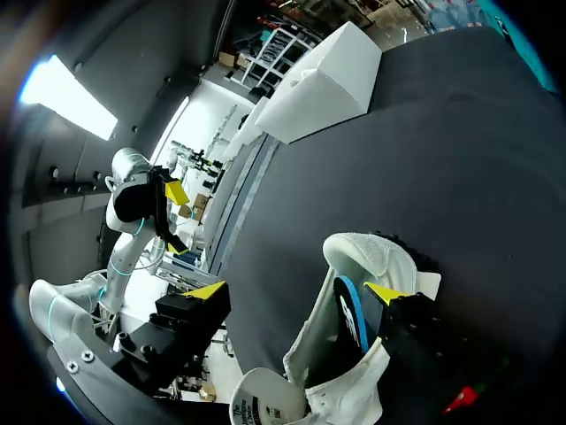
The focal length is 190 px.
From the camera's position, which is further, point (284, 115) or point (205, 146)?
point (205, 146)

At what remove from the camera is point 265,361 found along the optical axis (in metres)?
0.30

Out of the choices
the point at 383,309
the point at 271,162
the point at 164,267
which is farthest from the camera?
the point at 164,267

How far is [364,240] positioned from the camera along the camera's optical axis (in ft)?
0.39

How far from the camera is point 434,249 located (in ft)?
0.51

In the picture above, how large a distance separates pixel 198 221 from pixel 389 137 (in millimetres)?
4461

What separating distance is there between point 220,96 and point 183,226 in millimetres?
3432

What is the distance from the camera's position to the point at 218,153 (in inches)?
144.70

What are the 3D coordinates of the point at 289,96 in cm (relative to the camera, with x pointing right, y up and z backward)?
(-1.5, 27.3, -35.7)

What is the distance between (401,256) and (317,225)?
0.22m

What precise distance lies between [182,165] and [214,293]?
1723 mm

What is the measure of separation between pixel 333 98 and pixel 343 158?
13.0 cm

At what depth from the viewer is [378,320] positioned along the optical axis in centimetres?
8.2

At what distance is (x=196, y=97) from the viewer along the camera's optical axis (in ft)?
11.72

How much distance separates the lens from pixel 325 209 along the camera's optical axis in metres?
0.34

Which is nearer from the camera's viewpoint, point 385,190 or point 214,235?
point 385,190

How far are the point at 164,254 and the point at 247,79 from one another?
457.7cm

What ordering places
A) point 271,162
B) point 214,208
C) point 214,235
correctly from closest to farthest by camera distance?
point 271,162
point 214,235
point 214,208

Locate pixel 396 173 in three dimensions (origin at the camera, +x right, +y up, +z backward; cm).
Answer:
(14.1, 6.3, -22.9)

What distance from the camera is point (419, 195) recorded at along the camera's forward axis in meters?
0.19

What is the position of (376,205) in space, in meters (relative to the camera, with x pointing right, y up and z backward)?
(0.112, 0.017, -0.243)

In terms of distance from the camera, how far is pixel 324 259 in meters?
0.29

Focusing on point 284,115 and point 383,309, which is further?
point 284,115
